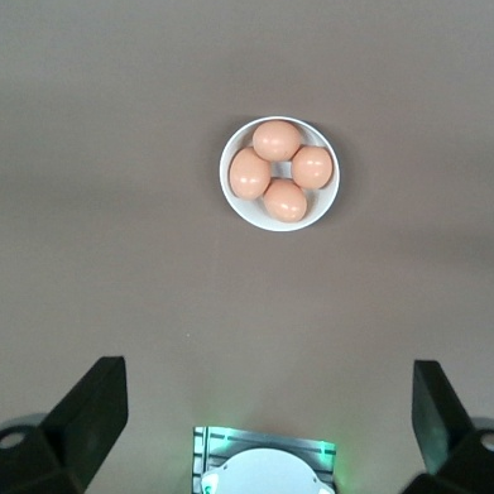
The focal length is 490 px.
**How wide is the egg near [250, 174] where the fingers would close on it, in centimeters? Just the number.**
4.2

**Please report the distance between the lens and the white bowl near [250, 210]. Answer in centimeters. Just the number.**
50.2

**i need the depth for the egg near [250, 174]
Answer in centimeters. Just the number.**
47.9

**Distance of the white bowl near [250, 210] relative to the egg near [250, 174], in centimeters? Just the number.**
4.2

